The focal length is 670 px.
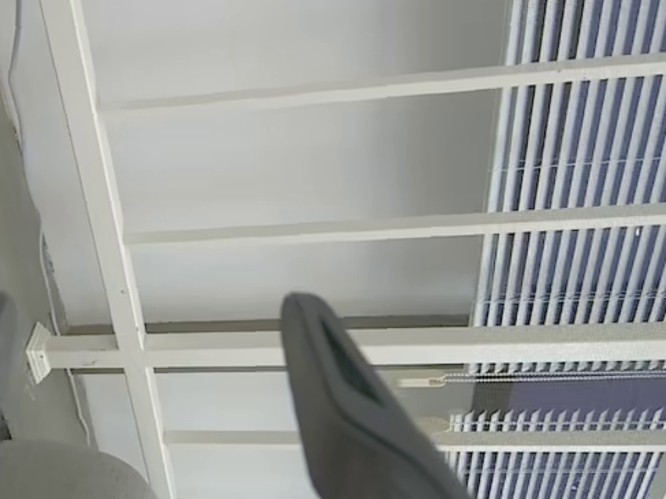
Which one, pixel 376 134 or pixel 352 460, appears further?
pixel 376 134

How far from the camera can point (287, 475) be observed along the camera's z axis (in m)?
1.230

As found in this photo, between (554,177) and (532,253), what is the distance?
119 millimetres

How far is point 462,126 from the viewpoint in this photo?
980mm

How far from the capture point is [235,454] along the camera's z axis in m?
1.207

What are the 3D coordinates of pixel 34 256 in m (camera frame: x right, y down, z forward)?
(-0.475, 0.008, 1.018)

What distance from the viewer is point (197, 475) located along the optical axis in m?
1.225

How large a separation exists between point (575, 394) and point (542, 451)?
122 millimetres

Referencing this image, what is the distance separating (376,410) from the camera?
85 millimetres

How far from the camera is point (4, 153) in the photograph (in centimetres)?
92.4

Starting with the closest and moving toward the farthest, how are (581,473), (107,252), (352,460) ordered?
(352,460) < (107,252) < (581,473)

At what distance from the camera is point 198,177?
96.8 cm

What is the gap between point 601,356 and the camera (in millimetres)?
1022

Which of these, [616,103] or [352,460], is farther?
[616,103]

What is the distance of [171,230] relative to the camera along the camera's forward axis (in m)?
0.928

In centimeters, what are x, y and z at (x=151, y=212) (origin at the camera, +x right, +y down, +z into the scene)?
(-26.7, -5.8, 98.9)

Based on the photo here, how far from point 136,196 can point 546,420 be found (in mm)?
746

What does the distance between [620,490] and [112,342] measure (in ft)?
2.895

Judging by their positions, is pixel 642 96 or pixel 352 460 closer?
pixel 352 460

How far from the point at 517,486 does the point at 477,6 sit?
797 millimetres

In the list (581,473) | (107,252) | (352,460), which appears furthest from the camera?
(581,473)

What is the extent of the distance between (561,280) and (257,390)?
0.548 m

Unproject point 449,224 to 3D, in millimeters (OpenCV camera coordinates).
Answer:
(132, -29, 884)
